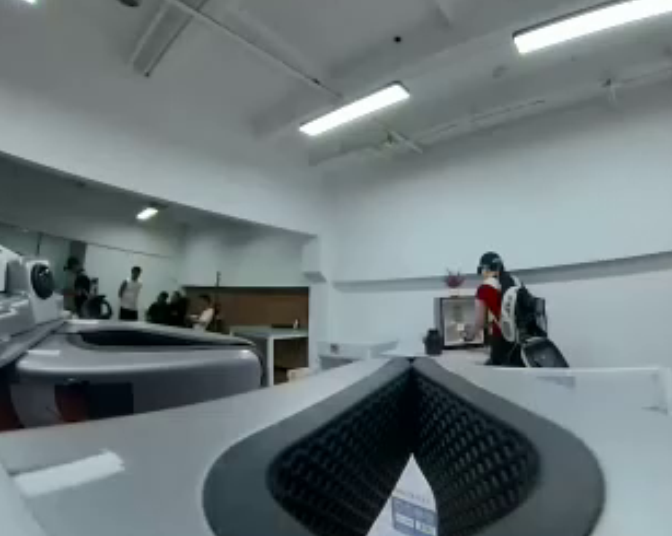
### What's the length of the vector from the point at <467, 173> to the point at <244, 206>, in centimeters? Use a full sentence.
In the real scene, the point at <467, 173> and the point at <244, 206> are separated by 262.5 cm, point to point.

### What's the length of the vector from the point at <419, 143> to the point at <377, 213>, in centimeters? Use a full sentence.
In the real scene, the point at <419, 143> and the point at <377, 213> are separated by 106.9 cm, point to point.

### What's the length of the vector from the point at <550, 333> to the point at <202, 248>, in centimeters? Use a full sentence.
In the real scene, the point at <550, 333> and the point at <202, 248> are separated by 593.8 cm, point to point.

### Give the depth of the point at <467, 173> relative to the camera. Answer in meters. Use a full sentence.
From where the picture was taken, the point at <467, 173> is about 3.309 m away.

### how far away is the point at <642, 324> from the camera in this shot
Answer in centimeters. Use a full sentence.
From the lens, the point at <642, 324> is about 212.3 cm away.

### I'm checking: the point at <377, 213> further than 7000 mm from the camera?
no

